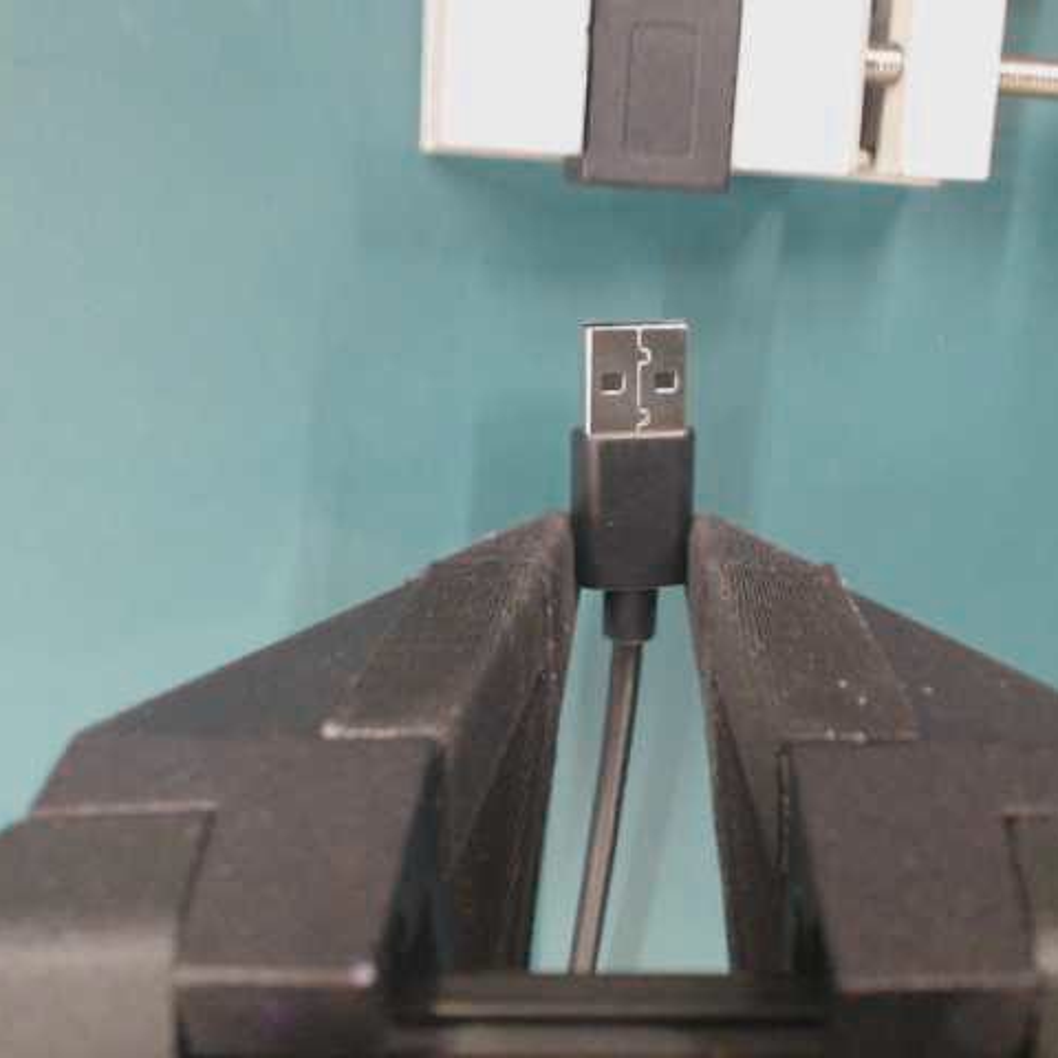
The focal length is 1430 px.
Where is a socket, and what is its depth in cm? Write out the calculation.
Position in the image: (660, 91)
Opposite edges: (587, 87), (735, 96)
Size in the image = sqrt((735 - 587)^2 + (96 - 87)^2) = 148 px
Actual size ≈ 2.2 cm
Depth = focal length * actual size / size in the image = 1430 * 2.2 / 148 = 21.3 cm
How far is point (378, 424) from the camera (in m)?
0.23
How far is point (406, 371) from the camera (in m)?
0.23
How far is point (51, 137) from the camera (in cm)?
21.0
